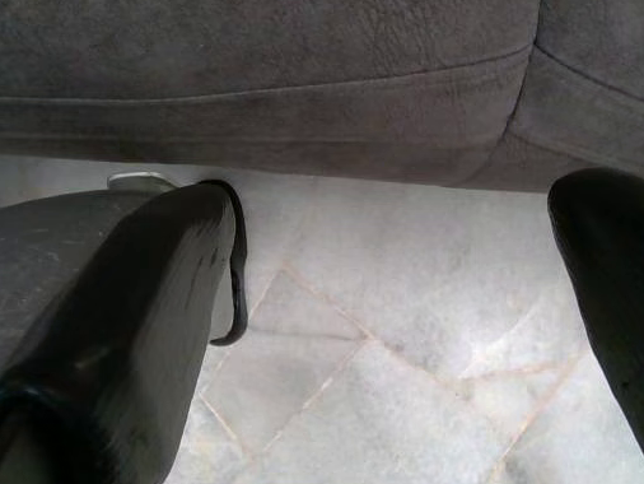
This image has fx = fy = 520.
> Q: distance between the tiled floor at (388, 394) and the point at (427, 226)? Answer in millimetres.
roughly 215 millimetres
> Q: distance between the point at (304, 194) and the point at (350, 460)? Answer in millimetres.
roughly 338 millimetres
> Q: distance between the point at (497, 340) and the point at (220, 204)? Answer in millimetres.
roughly 616 millimetres
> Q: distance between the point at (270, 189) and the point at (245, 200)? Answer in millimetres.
roughly 33 millimetres
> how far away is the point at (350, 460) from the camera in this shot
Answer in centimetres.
Somewhere near 65 centimetres.
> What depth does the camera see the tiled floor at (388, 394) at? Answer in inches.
Depth: 26 inches.
